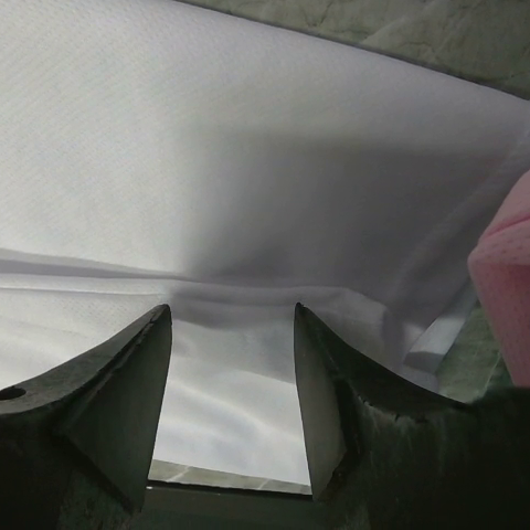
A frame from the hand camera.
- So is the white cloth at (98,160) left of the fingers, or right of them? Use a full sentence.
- The white cloth at (98,160) is positioned to the gripper's left.
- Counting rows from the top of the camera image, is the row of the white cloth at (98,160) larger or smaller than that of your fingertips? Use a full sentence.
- The row number is smaller for the white cloth at (98,160).
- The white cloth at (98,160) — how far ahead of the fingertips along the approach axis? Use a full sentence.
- Ignoring sideways offset, the white cloth at (98,160) is ahead of the fingertips along the gripper's axis by 2.4 centimetres.
